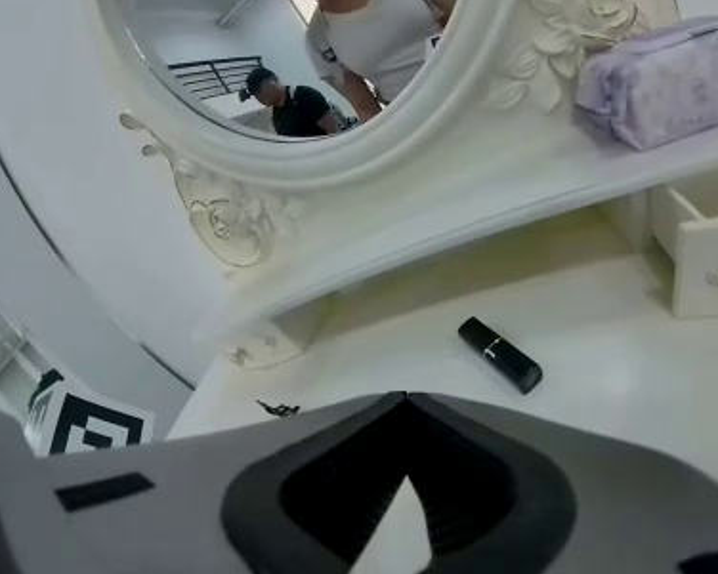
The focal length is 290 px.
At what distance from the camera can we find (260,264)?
44.1 cm

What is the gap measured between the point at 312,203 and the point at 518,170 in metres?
0.24

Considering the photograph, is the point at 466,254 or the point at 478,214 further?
the point at 466,254

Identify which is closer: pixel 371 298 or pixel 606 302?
pixel 606 302

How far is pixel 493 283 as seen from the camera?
259mm

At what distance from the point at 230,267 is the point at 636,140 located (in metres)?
0.53

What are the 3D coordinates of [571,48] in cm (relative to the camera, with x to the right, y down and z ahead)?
(17.4, -20.2, 15.2)

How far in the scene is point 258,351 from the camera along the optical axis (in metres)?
0.39

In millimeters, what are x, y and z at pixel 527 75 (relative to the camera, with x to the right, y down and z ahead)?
(144, -187, 185)

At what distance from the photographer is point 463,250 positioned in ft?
1.05

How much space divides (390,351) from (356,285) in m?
0.15

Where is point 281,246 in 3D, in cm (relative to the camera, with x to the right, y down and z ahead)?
(-11.1, -5.6, 41.2)

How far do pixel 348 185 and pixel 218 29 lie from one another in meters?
6.37

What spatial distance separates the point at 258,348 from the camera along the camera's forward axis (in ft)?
1.25

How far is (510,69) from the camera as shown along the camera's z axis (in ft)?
0.61

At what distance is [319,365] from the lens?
0.34 meters

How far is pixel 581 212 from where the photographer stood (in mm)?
234

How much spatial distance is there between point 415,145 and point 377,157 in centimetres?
4.1

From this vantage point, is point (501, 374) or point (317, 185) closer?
point (501, 374)

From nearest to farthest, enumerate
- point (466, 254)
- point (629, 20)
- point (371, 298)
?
point (629, 20) → point (466, 254) → point (371, 298)

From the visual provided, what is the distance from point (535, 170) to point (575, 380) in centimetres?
16.0

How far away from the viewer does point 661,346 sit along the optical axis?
0.393 ft

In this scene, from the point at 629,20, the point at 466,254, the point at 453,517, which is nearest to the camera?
the point at 453,517
